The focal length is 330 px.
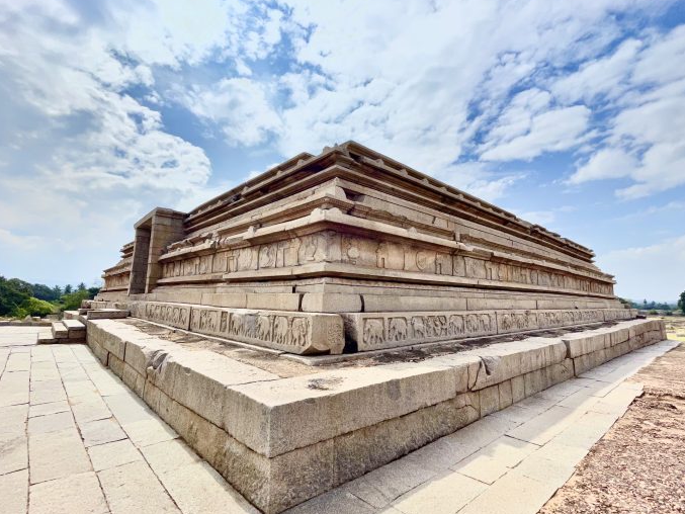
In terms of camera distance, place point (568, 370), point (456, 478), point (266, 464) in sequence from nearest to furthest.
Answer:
point (266, 464) → point (456, 478) → point (568, 370)

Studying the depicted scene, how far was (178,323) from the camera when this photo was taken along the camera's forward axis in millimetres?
6412

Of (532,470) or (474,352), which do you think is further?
(474,352)

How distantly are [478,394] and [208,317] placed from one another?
161 inches

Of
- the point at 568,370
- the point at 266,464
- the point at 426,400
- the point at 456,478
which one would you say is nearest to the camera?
the point at 266,464

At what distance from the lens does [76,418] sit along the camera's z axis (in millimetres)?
3350

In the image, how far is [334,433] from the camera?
2081mm

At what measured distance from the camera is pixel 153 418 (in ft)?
10.9

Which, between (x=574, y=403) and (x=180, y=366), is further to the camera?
(x=574, y=403)

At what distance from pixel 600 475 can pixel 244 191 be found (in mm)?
7108

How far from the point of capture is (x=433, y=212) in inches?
244

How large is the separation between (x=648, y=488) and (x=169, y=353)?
423 centimetres

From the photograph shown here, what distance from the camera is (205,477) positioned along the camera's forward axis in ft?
7.29

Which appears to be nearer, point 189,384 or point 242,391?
point 242,391

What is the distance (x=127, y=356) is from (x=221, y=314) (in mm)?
1286

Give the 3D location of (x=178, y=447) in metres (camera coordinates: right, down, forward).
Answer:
(-1.32, 1.54, 2.67)

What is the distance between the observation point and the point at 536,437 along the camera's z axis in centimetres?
294

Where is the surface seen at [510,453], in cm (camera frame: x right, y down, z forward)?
(138, 161, 263)

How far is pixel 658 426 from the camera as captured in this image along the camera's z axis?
323 centimetres

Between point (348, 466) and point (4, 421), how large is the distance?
11.3ft

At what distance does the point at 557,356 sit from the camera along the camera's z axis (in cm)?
478

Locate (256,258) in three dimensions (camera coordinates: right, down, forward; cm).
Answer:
(-146, 2, 561)

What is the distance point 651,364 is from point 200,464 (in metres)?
8.61
